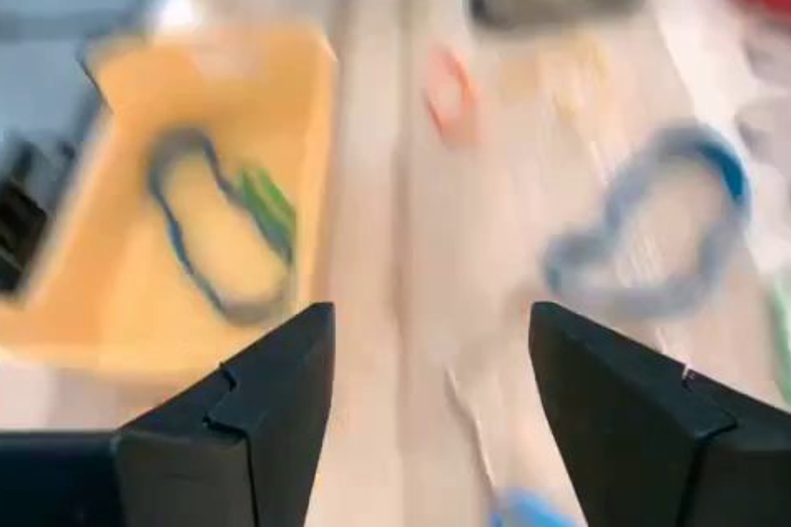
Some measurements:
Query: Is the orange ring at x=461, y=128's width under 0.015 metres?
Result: No
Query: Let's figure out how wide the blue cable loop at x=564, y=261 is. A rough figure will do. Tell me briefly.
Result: 0.08 metres or so.
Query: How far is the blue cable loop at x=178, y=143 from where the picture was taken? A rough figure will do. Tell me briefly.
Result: The camera is 0.36 metres from the blue cable loop at x=178, y=143.
